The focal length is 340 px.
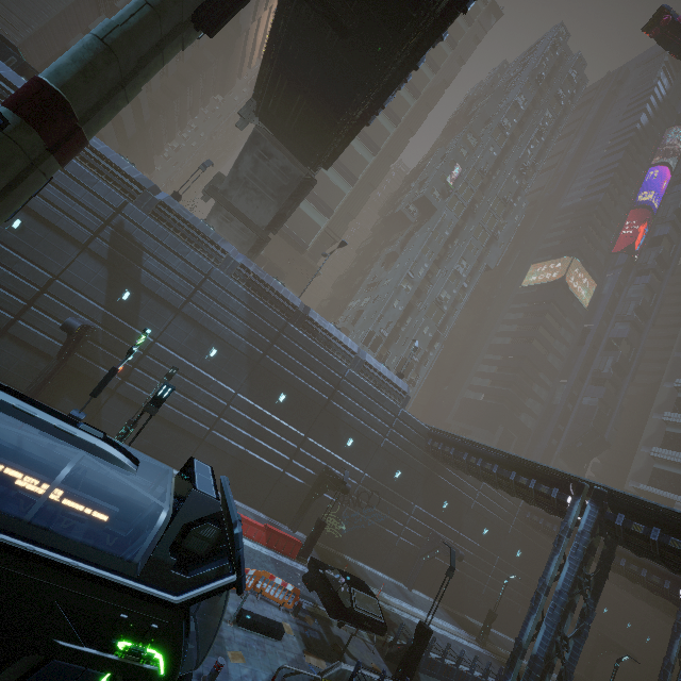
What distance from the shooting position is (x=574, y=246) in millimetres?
63688

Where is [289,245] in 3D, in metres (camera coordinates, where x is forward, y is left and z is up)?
(44.03, 6.54, 12.31)

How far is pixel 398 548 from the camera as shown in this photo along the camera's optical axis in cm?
2850

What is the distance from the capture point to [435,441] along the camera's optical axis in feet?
94.8

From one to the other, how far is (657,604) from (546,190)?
74.9 metres

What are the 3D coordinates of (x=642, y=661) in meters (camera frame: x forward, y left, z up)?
(43.59, -38.62, -41.07)

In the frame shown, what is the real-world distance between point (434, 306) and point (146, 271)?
3688 cm

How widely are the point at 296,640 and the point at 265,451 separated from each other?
39.4 ft

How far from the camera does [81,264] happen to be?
19.5 meters

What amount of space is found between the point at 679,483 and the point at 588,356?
21.3 m

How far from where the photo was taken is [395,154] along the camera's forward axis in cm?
5150

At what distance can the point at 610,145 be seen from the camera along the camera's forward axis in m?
73.9

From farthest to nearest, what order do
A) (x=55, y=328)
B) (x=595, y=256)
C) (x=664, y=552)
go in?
(x=595, y=256) → (x=55, y=328) → (x=664, y=552)

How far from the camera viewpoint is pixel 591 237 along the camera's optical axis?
64.2 meters

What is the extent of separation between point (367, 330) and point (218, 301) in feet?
77.5

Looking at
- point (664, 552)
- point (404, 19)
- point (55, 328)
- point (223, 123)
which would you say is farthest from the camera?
point (223, 123)

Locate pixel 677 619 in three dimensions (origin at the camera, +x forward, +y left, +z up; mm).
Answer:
(22812, -22563, -18713)

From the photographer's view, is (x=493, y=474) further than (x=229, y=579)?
Yes

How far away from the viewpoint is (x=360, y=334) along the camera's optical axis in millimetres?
43906

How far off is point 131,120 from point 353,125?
35.4 m

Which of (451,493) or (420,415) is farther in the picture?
(420,415)

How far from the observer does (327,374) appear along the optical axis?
2562 centimetres

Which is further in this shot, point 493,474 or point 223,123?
point 223,123
